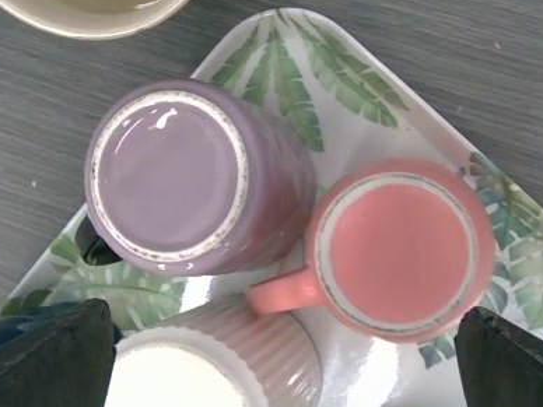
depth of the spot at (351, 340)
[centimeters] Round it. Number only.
31

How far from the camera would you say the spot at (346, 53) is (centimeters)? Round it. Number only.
31

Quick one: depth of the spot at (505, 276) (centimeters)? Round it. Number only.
30

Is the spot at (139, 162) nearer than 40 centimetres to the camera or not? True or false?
True.

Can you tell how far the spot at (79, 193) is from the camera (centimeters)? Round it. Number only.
36

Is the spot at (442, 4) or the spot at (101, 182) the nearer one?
spot at (101, 182)

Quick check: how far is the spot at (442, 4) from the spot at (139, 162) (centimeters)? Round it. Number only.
18

